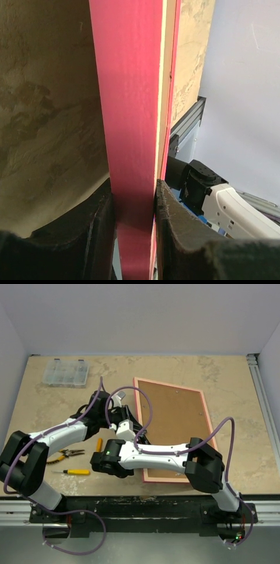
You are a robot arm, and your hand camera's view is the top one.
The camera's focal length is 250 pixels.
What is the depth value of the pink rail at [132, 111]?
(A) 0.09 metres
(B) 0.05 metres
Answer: (A) 0.09 metres
